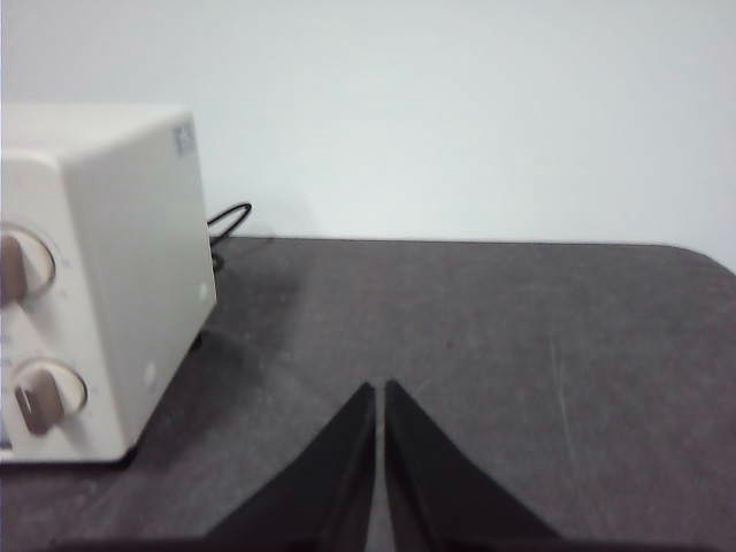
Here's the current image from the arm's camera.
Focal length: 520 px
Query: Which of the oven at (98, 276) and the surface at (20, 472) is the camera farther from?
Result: The surface at (20, 472) sits farther back.
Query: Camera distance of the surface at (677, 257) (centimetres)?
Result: 69.5cm or so.
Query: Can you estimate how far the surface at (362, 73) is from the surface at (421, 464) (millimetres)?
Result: Straight line: 624mm.
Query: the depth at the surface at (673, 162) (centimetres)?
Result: Roughly 68.1cm.
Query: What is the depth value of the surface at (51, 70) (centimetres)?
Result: The camera is 64.4cm from the surface at (51, 70).
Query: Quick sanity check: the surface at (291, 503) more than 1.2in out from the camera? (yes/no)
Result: Yes.
